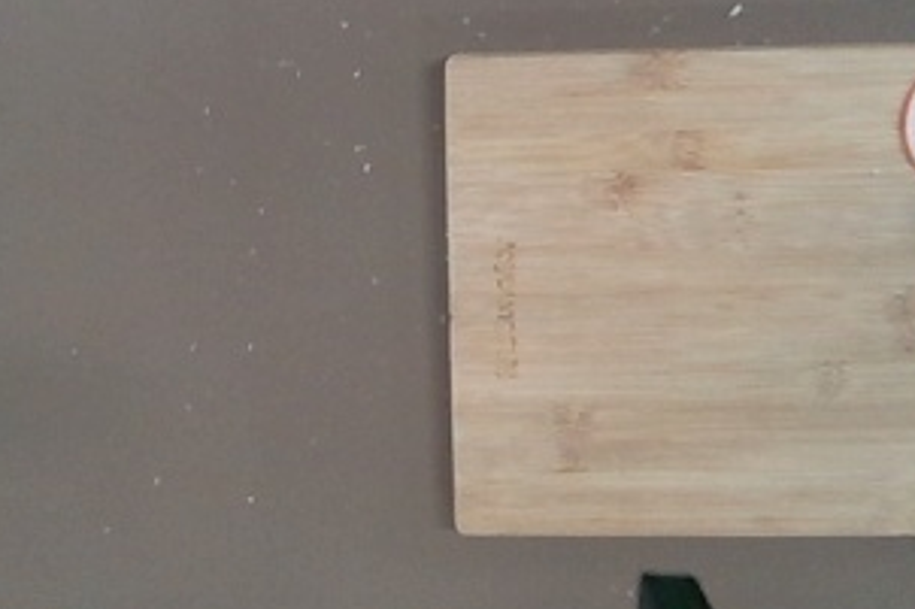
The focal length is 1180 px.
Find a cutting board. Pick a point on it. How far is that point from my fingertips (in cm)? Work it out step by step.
Where the fingertips would meet: at (303, 601), depth ~ 16.4 cm
Cutting board: at (698, 243), depth ~ 54.3 cm
Forward = object depth - fingertip depth = 54.3 - 16.4 = 37.9 cm
Right of the fingertips ~ 15.8 cm
Down from the fingertips ~ -2.8 cm
Straight-line distance = sqrt(forward**2 + right**2 + down**2) = sqrt(37.9**2 + 15.8**2 + (-2.8)**2) = 41.2 cm
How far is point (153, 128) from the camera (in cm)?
56.8
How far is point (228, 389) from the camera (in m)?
0.593
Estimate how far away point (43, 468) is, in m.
0.610
